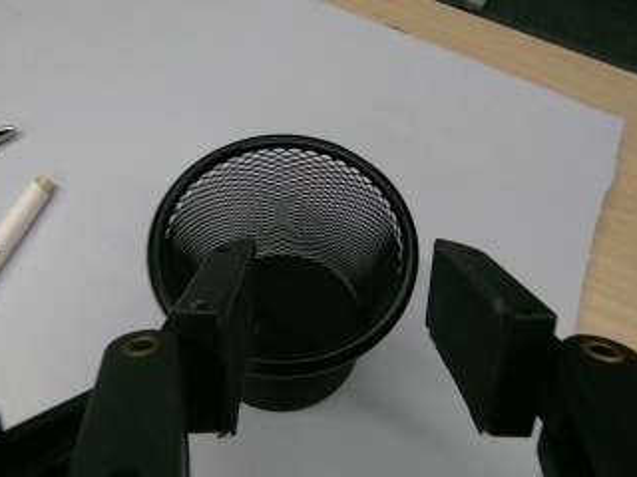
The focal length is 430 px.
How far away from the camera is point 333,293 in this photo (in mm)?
233

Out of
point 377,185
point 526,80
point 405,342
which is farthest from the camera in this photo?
point 526,80

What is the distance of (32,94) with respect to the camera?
0.295 meters

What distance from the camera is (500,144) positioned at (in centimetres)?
30.8

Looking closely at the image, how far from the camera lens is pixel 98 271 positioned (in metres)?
0.236

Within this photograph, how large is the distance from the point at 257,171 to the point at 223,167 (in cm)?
1.6

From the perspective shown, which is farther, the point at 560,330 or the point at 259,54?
the point at 259,54

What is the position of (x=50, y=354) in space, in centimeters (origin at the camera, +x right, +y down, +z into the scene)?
(-13.5, 5.9, 21.1)

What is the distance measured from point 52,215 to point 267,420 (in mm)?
173

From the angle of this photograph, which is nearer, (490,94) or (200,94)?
(200,94)

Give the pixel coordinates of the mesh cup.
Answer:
(281,263)

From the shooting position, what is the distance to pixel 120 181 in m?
0.266

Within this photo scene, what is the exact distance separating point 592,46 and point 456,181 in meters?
1.760

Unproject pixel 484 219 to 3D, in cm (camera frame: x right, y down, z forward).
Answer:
(10.4, -1.2, 27.5)

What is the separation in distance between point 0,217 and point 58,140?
0.064 m

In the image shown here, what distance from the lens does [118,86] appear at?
305 millimetres

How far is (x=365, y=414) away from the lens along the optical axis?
0.212 metres

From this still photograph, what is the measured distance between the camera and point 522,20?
5.508 feet
